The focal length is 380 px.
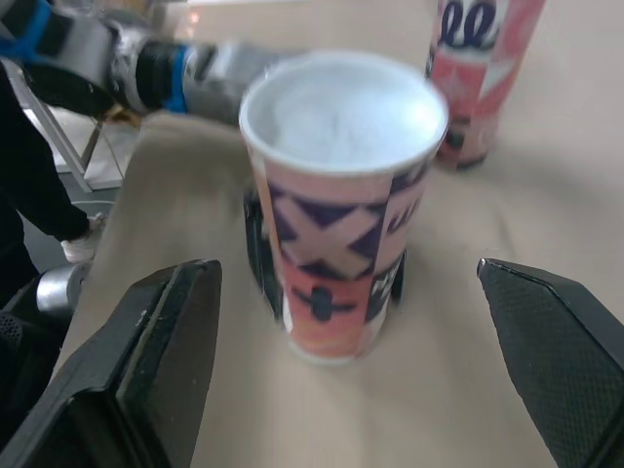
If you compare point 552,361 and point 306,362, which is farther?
point 306,362

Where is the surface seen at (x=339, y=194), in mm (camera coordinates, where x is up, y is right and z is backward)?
(13, 8, -116)

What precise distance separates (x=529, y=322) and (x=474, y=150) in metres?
0.242

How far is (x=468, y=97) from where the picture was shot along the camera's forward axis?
259 mm

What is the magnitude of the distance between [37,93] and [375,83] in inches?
11.00

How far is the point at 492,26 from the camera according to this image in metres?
0.224

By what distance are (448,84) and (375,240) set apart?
177 mm

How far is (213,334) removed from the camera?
90 mm

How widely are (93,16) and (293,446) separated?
1.026ft

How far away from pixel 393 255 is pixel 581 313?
0.084 meters

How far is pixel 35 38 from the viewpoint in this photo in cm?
25.1

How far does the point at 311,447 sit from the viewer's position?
176mm

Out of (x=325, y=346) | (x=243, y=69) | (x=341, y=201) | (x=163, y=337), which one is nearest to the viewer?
(x=163, y=337)

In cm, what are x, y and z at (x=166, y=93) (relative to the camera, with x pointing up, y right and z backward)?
(10.4, -10.8, -27.5)

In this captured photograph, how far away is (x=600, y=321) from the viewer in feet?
0.215

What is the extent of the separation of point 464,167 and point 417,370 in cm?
17.5

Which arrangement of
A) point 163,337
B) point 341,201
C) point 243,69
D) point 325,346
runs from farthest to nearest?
point 243,69 > point 325,346 > point 341,201 > point 163,337

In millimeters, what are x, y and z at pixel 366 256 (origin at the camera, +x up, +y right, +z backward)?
(-8, 19, -141)

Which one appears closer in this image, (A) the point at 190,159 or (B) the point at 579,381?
(B) the point at 579,381

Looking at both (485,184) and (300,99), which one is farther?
(485,184)

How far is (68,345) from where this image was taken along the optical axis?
0.686 ft

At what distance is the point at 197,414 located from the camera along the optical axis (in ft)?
0.250

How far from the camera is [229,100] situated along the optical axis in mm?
266
